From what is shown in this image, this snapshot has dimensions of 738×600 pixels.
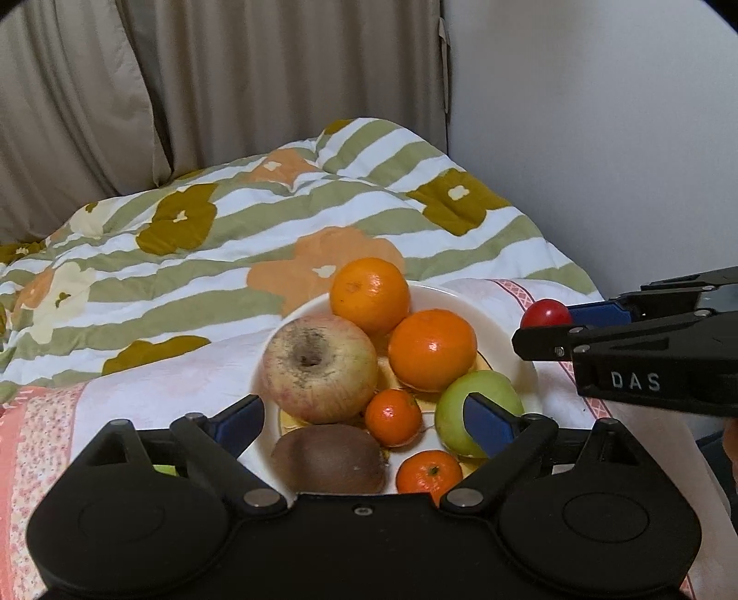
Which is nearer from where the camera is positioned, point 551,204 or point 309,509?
point 309,509

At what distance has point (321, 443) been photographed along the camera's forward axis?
18.5 cm

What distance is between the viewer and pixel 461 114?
105.8 centimetres

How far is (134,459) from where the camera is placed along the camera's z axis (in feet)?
0.223

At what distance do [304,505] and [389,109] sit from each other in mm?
1371

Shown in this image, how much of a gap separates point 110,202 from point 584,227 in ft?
4.703

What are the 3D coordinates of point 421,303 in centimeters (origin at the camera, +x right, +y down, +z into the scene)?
(4.8, -1.4, 27.9)

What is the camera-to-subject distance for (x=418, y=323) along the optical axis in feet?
0.736

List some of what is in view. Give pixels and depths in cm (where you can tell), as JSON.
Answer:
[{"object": "wall", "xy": [599, 138], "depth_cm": 55.9}, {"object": "white bowl", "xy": [462, 304], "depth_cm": 26.4}, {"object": "kiwi", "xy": [327, 456], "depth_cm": 18.0}, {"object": "reddish apple", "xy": [318, 366], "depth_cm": 19.6}, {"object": "green apple", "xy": [488, 385]}]

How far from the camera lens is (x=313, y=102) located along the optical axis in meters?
1.043

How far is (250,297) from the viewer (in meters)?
0.575

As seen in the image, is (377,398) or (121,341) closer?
(377,398)

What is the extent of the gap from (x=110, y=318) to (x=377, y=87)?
1.145 metres

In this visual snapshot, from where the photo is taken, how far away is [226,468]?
0.072 meters

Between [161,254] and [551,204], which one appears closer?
[161,254]

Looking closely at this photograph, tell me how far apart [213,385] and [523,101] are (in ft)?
3.283

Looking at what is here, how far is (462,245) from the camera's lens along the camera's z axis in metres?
0.634

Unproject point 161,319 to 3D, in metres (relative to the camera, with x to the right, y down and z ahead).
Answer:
(-0.381, -0.002, 0.571)
